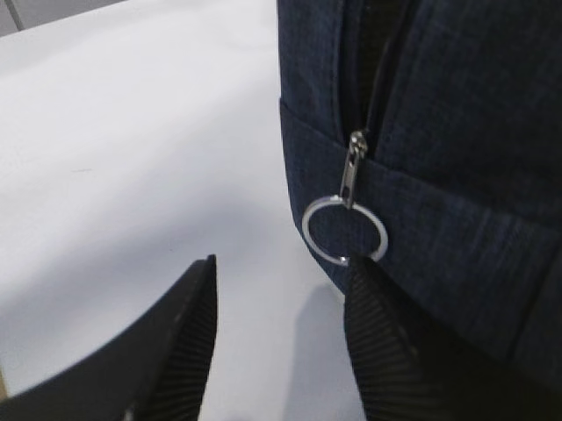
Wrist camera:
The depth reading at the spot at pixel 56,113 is 40 cm.
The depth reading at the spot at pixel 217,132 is 33 cm.
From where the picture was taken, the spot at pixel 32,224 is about 27 cm away.
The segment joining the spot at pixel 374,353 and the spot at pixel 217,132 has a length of 26 cm.
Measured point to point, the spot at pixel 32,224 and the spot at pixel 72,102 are 18 cm apart.
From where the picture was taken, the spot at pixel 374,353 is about 9 cm away.
